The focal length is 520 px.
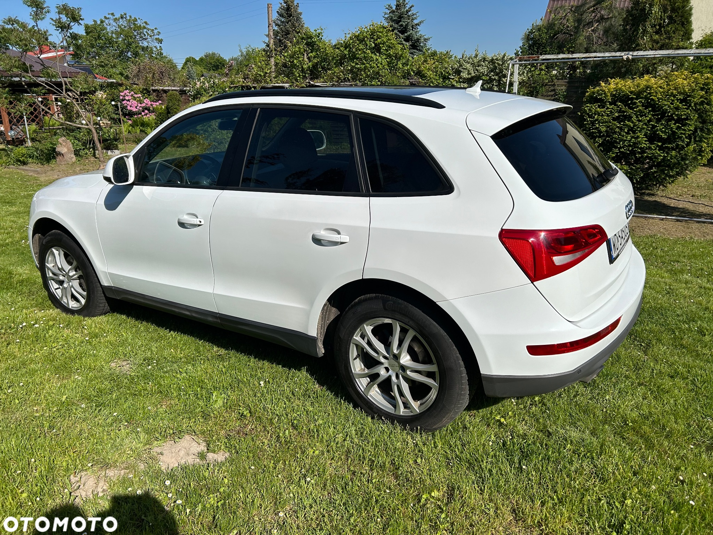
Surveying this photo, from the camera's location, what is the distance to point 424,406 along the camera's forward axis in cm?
294

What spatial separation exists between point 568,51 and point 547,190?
19838 mm

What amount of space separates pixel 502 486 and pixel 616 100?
6793 mm

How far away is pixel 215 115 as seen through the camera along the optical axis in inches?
145

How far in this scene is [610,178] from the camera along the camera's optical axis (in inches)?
120

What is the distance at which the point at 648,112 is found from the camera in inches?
290

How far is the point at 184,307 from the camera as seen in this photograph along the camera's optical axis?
3.78 metres

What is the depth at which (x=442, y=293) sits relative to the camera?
260 cm

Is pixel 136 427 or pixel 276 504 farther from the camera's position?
pixel 136 427

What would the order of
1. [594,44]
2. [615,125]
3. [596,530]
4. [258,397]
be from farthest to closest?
[594,44] → [615,125] → [258,397] → [596,530]

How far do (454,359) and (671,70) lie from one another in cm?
886

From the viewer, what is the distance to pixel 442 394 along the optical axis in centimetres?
280

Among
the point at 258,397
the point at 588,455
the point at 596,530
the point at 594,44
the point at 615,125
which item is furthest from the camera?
the point at 594,44

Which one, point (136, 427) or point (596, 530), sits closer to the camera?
point (596, 530)

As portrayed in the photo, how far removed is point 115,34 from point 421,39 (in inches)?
690

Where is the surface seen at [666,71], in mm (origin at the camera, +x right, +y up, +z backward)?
(5166, 3259, -8719)

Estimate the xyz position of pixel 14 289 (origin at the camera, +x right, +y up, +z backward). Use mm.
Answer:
(-3487, -222, -5340)

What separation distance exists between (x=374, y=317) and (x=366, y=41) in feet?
44.8

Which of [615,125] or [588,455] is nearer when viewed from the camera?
[588,455]

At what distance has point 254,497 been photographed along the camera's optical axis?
2.57 meters

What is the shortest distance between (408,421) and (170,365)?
6.09 ft

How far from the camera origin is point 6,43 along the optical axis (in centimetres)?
1323

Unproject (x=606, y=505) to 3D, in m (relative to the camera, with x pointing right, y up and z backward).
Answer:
(1.17, -1.12, -2.45)
